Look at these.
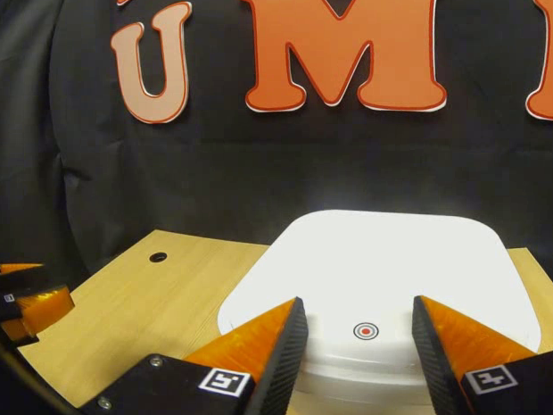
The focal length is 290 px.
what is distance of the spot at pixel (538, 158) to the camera Approximately 34.6 centimeters.
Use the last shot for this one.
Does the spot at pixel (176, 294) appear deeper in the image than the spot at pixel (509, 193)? Yes.
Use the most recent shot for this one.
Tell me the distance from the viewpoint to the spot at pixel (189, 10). Approximately 41.7 centimeters.
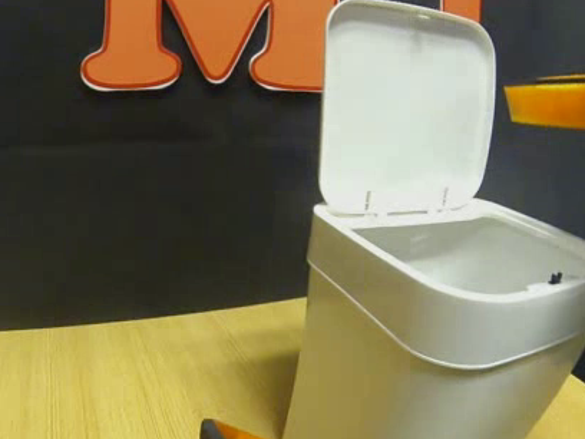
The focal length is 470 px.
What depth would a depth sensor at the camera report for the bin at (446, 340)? Approximately 23.5 centimeters.
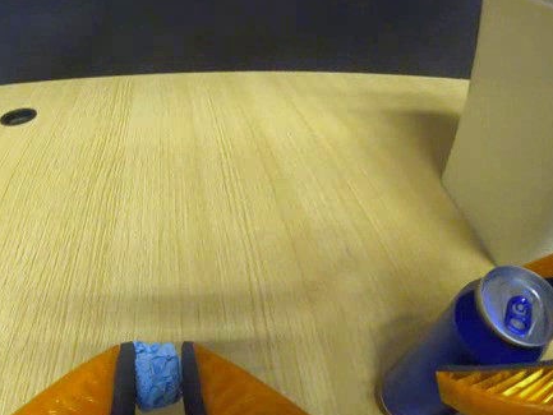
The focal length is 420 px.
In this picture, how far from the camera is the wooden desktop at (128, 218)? Approximately 33.3 centimeters.
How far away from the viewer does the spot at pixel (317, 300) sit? Approximately 29.2 centimeters.
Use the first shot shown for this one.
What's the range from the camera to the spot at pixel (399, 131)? Approximately 43.1 centimeters.
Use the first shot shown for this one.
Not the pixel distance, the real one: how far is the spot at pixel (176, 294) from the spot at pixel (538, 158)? Approximately 82.3 centimeters.
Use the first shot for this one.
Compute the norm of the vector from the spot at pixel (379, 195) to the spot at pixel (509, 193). Approximately 26.8 centimeters.
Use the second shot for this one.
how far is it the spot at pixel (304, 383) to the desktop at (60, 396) Approximately 30.6 centimeters.
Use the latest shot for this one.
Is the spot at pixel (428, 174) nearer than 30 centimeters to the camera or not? No.
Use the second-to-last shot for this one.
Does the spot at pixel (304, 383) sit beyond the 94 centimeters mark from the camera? No.
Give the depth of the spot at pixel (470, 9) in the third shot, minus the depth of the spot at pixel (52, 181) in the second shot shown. 9.1 centimeters.
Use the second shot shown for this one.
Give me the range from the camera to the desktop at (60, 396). Approximately 47.0 centimeters.
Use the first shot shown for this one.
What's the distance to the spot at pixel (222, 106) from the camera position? Approximately 52.6 centimeters.
